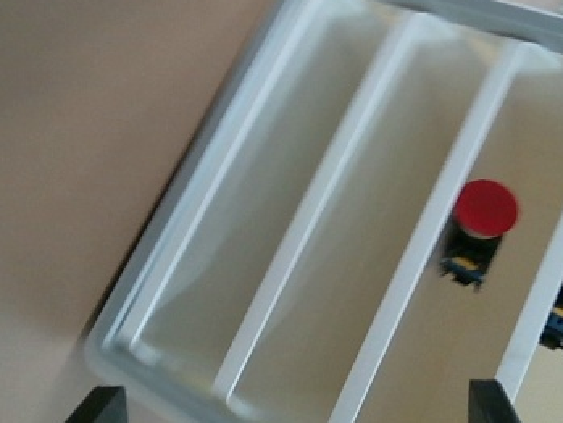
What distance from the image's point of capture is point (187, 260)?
15.37 inches

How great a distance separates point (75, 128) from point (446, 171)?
190 mm

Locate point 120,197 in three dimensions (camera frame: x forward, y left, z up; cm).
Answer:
(35.6, 8.8, 0.8)

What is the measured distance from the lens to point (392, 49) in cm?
37.4

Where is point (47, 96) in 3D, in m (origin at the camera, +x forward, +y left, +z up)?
(0.285, 0.103, 0.052)

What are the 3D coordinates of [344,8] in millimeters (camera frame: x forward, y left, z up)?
(407, -42, 135)

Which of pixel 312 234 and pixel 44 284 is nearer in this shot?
pixel 44 284

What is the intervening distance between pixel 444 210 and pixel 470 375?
4.11 inches

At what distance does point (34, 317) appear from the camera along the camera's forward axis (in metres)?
0.34

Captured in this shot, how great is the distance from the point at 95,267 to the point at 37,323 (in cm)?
4.1

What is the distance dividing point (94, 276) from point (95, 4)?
0.509ft

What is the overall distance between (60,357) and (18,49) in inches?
7.28

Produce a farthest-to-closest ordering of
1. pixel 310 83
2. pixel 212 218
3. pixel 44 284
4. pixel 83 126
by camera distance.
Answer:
1. pixel 310 83
2. pixel 212 218
3. pixel 44 284
4. pixel 83 126

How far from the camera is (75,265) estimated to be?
1.142 ft

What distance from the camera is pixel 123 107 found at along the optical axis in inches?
12.87

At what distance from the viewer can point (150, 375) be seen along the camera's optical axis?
0.36 m

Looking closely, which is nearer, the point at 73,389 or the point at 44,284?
the point at 44,284

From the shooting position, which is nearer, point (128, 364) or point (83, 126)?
point (83, 126)

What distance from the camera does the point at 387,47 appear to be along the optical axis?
376 mm

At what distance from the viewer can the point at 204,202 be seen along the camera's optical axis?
0.38 metres

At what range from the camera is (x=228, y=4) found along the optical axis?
1.188ft

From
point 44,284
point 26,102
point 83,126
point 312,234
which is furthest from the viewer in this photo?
point 312,234

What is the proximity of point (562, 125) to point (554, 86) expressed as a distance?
0.03 m
